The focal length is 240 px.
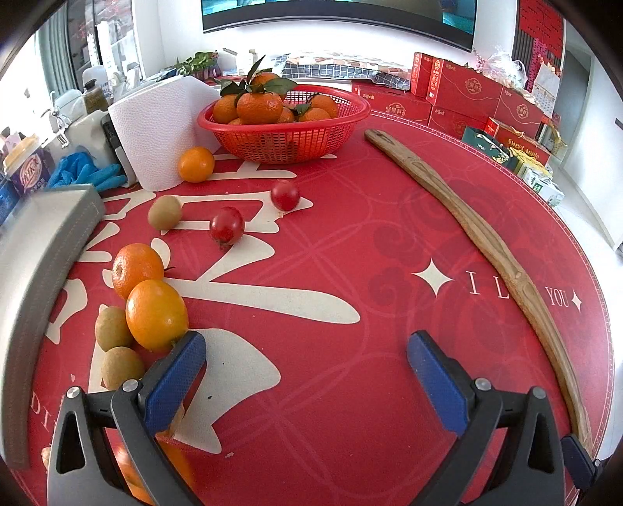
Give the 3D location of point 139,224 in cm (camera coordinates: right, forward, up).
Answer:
(-14.1, 16.6, 3.6)

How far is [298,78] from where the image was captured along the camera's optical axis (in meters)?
1.070

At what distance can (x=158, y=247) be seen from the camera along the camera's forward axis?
15.1cm

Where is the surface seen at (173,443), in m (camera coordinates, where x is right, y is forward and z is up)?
(-0.065, 0.079, -0.087)

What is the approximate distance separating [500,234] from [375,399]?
18.0cm

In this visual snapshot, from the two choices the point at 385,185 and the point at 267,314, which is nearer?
the point at 267,314

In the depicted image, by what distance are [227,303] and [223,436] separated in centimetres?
7.1

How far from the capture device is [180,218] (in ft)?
0.507

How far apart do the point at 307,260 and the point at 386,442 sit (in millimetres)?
109

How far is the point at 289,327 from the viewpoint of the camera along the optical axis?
0.388 feet

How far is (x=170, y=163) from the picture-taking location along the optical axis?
17.7cm

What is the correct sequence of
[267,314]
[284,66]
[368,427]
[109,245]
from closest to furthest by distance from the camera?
[368,427] < [267,314] < [109,245] < [284,66]

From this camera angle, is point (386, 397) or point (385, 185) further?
point (385, 185)

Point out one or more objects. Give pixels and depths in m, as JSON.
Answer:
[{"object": "orange", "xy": [157, 314], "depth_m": 0.091}, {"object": "basket", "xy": [280, 138], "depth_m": 0.164}, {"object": "mat", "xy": [351, 241], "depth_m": 0.151}]

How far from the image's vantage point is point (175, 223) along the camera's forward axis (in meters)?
0.153

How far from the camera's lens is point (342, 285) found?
132mm

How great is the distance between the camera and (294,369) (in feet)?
0.347

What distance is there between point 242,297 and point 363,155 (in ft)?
0.602
